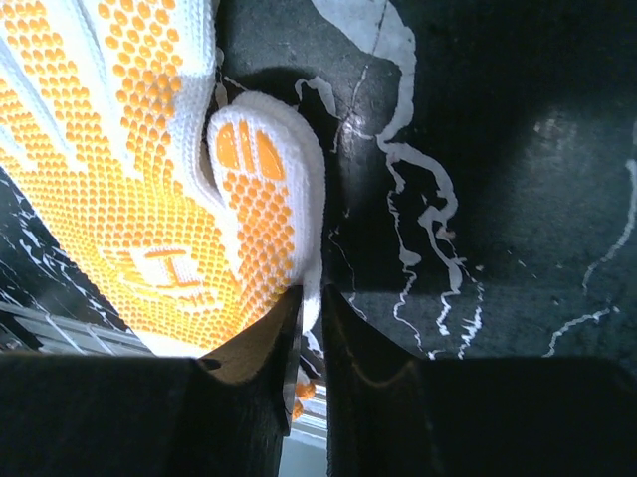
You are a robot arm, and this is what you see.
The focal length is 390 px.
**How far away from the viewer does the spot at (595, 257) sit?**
Approximately 0.103 m.

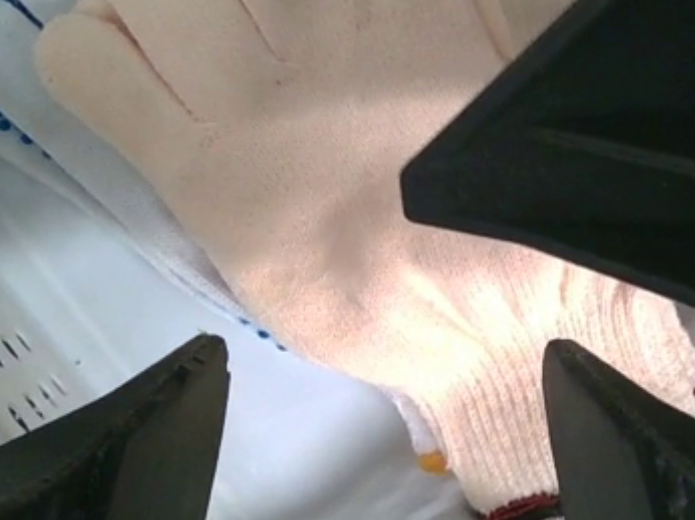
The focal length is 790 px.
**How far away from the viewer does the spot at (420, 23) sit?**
Approximately 0.211 m.

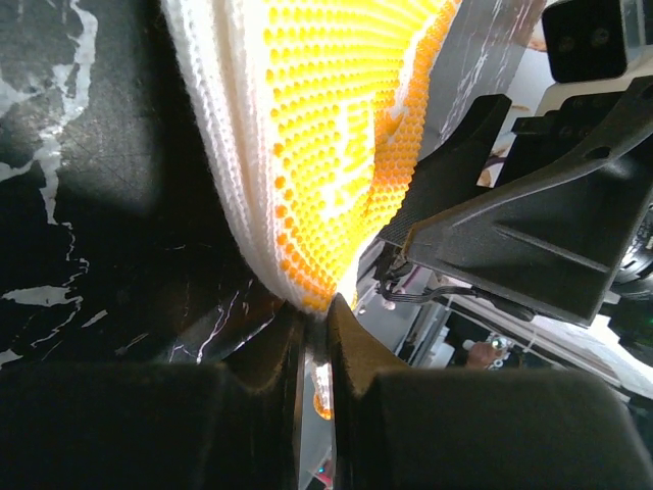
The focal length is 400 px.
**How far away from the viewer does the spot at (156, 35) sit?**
Approximately 0.075 m.

